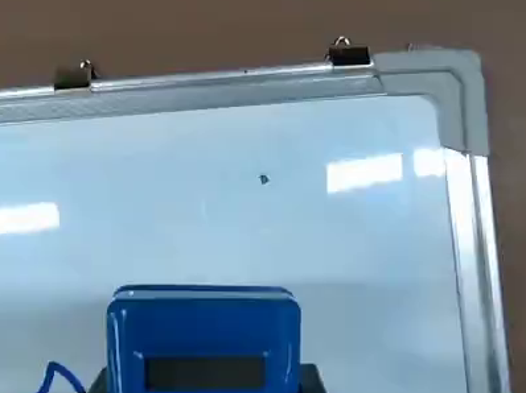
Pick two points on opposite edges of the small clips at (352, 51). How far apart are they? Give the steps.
Real size: about 1.7 cm
Edge pixels: (328, 51), (369, 51)
Apparent size = 369 - 328 = 41 px
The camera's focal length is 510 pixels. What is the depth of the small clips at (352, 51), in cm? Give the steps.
Depth = focal length * real size / apparent size = 510 * 1.7 / 41 = 21.1 cm
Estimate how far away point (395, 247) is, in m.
0.214
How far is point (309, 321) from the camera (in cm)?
21.4
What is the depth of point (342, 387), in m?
0.212
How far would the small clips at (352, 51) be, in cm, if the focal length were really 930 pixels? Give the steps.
Depth = focal length * real size / apparent size = 930 * 1.7 / 41 = 38.6 cm
